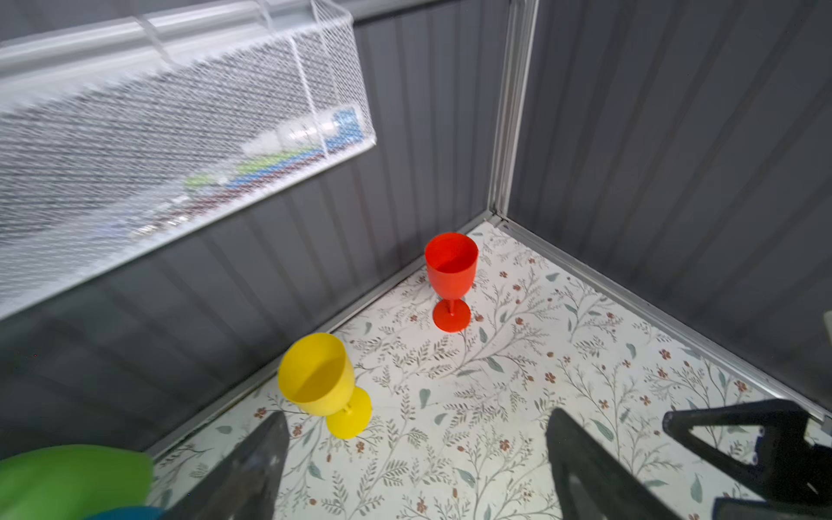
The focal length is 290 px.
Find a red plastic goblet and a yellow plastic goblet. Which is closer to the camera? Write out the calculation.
Red plastic goblet: pixel (452, 251), depth ≈ 49.6 cm
Yellow plastic goblet: pixel (316, 376), depth ≈ 39.6 cm
Depths: 39.6 < 49.6
Closer: yellow plastic goblet
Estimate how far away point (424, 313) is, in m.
0.582
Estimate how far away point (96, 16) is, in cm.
24.0
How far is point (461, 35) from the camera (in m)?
0.474
